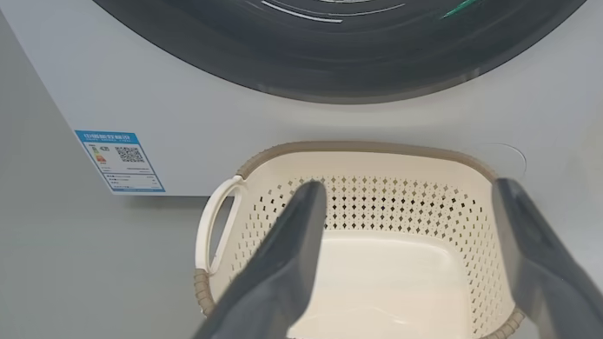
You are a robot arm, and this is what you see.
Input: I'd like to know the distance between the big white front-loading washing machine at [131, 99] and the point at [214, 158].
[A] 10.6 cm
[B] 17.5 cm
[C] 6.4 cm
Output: [A] 10.6 cm
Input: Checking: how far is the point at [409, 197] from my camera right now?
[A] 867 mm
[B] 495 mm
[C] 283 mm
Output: [B] 495 mm
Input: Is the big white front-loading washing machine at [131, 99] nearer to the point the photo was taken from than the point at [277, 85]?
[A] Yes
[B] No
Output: [B] No
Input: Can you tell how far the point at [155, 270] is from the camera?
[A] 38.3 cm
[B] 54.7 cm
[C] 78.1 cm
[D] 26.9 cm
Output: [B] 54.7 cm
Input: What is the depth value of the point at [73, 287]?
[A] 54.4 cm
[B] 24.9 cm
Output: [A] 54.4 cm
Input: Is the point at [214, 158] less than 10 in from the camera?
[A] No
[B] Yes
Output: [A] No
